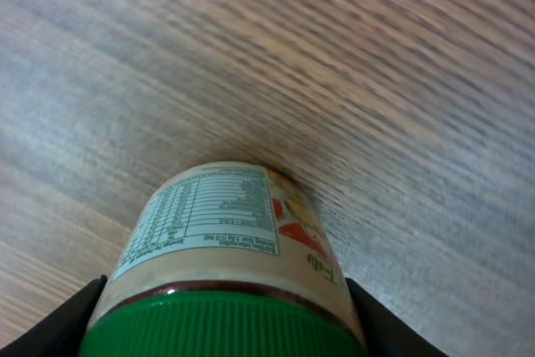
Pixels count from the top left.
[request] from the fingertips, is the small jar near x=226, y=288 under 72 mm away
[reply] Yes.
